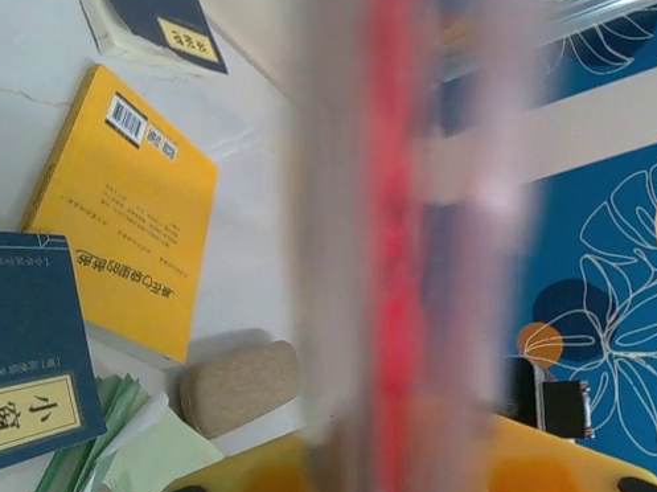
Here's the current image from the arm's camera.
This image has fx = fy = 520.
> Suppose the blue book at (38, 400) gets nudged to the right in the picture; would it end up more centred?
(a) no
(b) yes
(b) yes
> Ranking the objects by how close they appear to the image's bottom edge, closest first, does the yellow book at (127, 185) rank above the green notebook?
(a) yes
(b) no
(b) no
